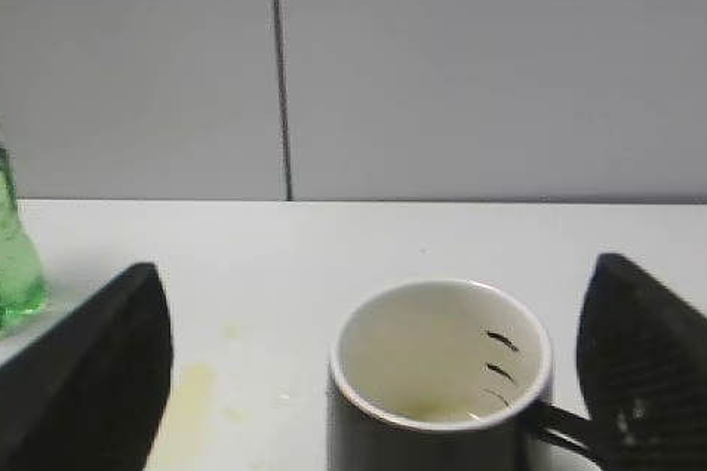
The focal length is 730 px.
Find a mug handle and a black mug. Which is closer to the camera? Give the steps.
Mug handle: pixel (553, 425), depth: about 24.1 cm
Black mug: pixel (440, 411), depth: about 31.2 cm
Compare the depths: 24.1 < 31.2
Closer: mug handle
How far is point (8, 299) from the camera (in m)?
0.400
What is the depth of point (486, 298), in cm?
28.8
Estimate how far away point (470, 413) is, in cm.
30.8
